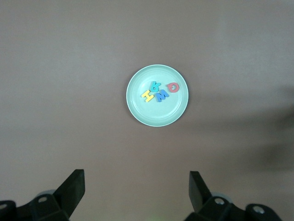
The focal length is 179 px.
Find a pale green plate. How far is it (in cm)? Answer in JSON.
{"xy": [138, 108], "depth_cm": 59.6}
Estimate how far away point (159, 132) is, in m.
0.619
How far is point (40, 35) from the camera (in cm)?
56.4
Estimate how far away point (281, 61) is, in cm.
57.1
